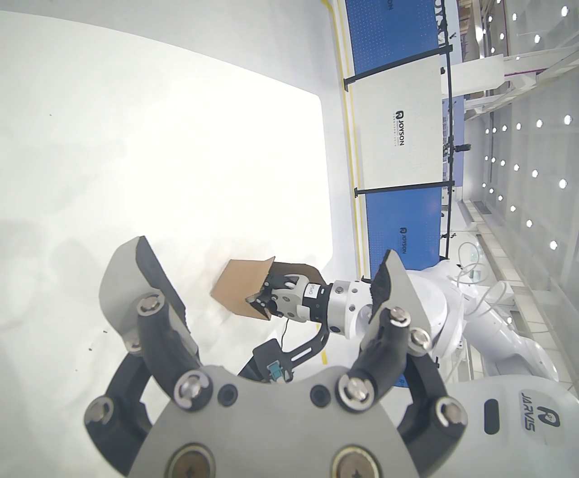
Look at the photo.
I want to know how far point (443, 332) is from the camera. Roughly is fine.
22 cm.
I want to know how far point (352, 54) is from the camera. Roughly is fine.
258 cm.
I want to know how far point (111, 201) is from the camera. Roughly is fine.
25 cm.
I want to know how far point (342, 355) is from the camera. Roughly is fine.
276 cm.
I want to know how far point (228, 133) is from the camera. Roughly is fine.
39 cm.
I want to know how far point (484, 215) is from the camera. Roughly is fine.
463 cm.
